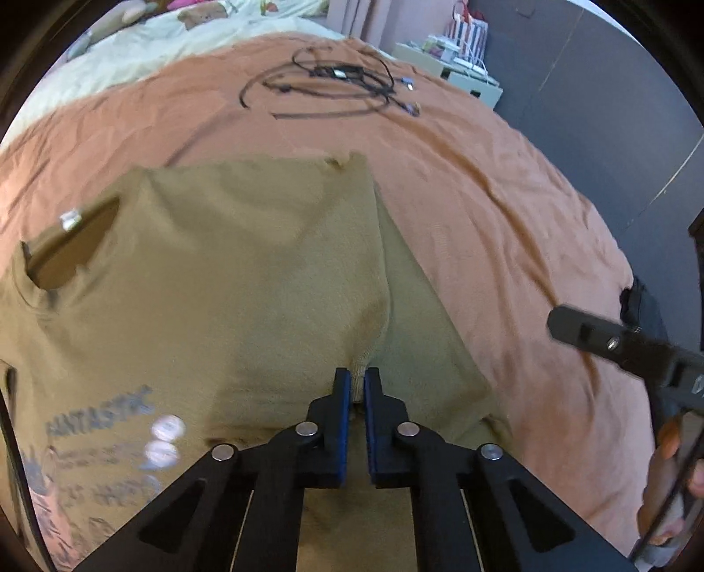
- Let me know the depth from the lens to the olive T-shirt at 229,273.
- 14.4 centimetres
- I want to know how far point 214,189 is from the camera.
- 17.1 centimetres
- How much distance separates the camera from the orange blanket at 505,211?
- 22.1 centimetres
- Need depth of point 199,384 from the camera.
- 11.4 centimetres
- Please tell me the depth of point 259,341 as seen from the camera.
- 13.1 centimetres
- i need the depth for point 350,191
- 17.7 centimetres
